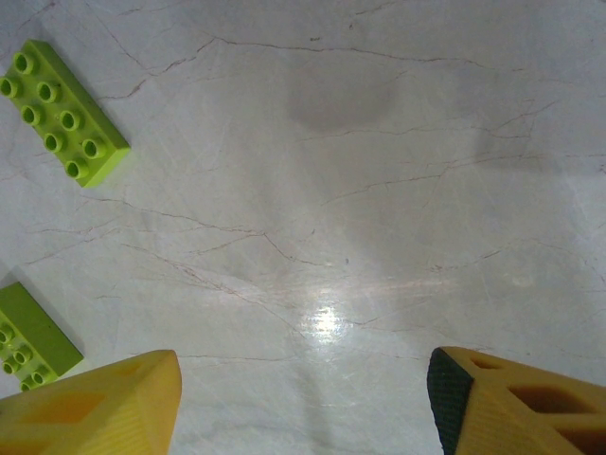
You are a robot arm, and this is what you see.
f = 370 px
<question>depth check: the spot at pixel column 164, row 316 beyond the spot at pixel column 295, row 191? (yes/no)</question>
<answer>Yes</answer>
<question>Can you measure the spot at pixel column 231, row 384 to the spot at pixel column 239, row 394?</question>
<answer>About 0.8cm apart.</answer>
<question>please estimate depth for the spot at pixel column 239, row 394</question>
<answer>The depth is 20.9cm.</answer>
